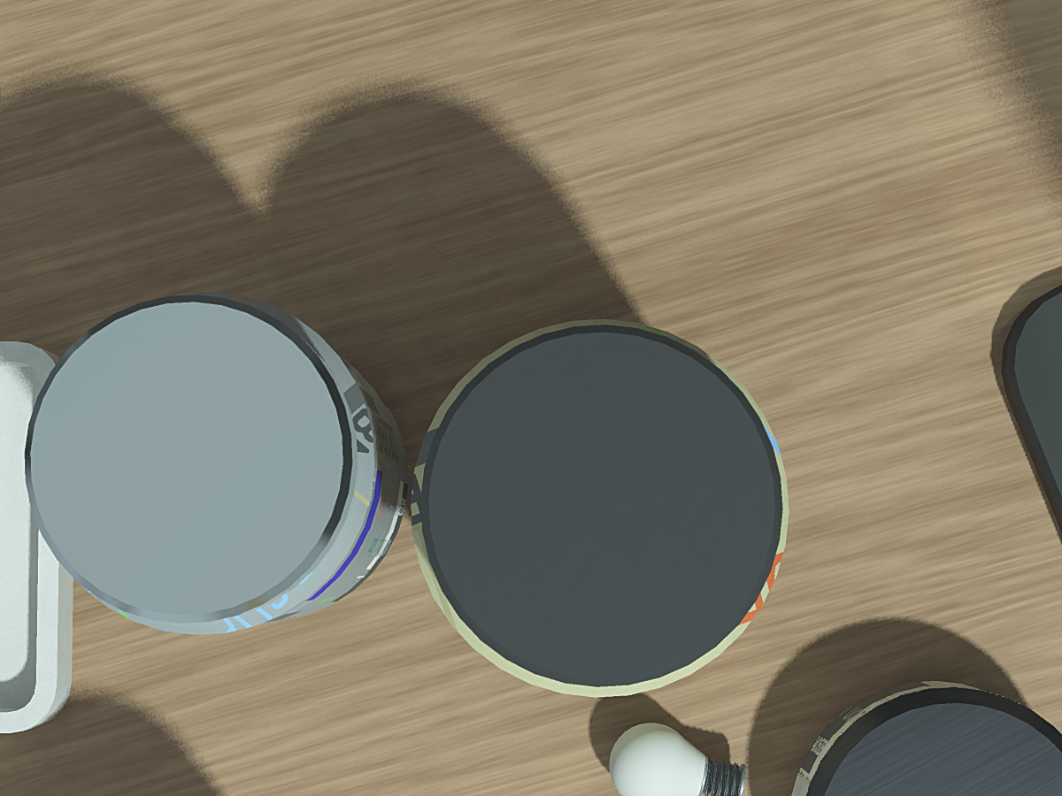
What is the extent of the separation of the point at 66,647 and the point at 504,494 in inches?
7.43

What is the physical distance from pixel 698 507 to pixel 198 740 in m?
0.204

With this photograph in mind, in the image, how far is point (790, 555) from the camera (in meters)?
0.557

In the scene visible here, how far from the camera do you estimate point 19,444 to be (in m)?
0.560

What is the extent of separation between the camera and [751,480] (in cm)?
42.4

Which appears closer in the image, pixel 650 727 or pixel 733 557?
pixel 733 557

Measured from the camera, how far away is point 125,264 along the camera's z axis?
0.567 metres

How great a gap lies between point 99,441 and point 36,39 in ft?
0.630

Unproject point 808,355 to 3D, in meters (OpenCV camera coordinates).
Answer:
(0.083, -0.013, 0.562)

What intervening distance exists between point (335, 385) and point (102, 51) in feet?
0.631

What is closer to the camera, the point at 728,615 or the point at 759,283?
the point at 728,615

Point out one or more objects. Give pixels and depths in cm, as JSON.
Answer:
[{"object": "bulb", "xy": [669, 766], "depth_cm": 53.0}]

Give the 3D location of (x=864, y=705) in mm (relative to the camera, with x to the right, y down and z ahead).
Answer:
(95, 88, 537)

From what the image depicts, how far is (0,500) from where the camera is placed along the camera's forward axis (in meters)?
0.559

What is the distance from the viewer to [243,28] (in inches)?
22.56

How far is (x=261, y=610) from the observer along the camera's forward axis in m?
0.446

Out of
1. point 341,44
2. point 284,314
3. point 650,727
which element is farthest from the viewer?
point 341,44

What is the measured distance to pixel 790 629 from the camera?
0.555 metres
